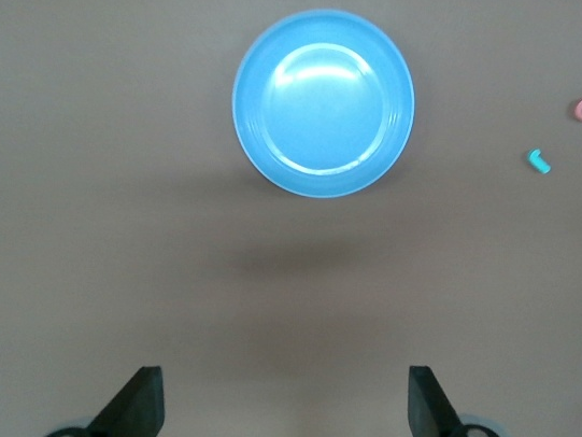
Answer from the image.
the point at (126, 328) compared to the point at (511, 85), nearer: the point at (511, 85)
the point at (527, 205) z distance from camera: 50.1 centimetres
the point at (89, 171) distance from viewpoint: 49.3 centimetres
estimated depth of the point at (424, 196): 49.9 centimetres
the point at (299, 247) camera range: 51.7 centimetres
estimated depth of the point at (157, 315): 54.5 centimetres
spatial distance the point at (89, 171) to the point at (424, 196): 39.6 centimetres
